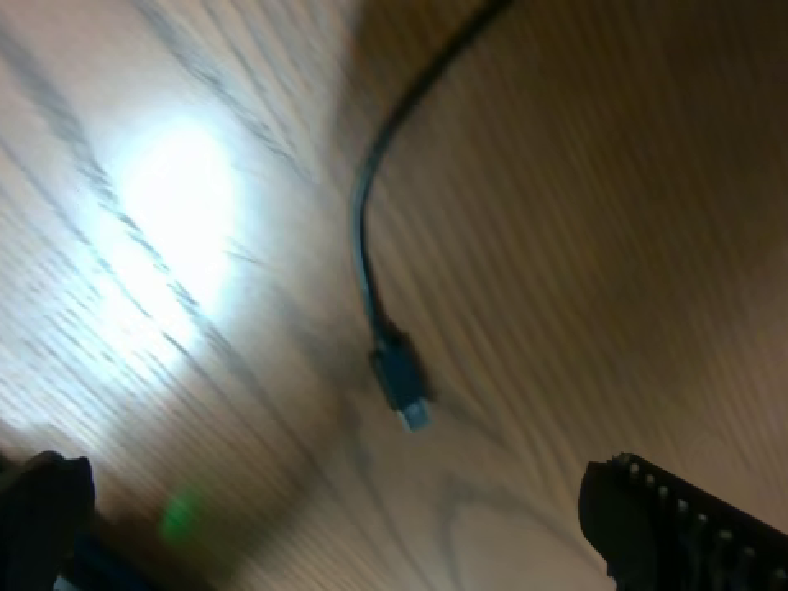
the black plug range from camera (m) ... 0.215
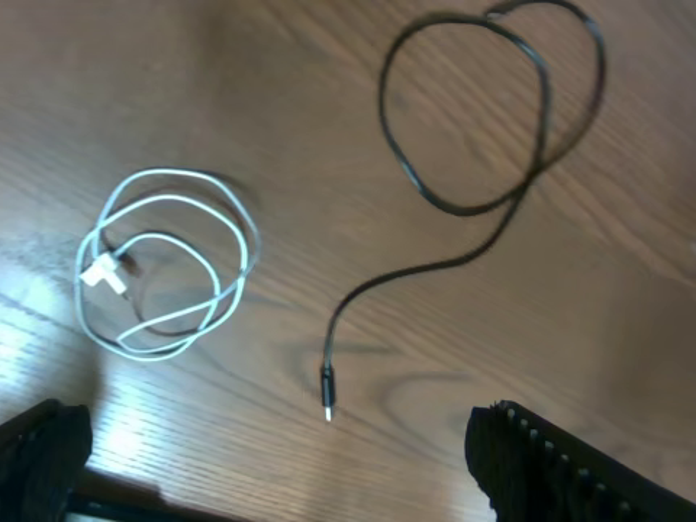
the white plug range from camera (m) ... 0.336
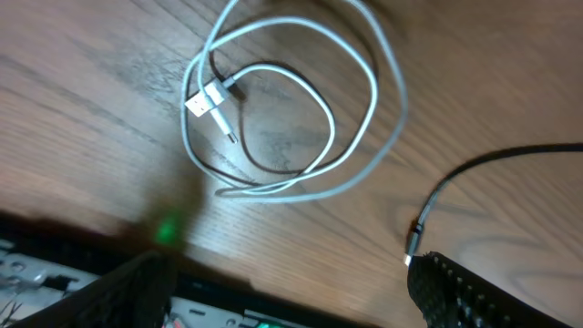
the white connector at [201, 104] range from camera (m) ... 0.185
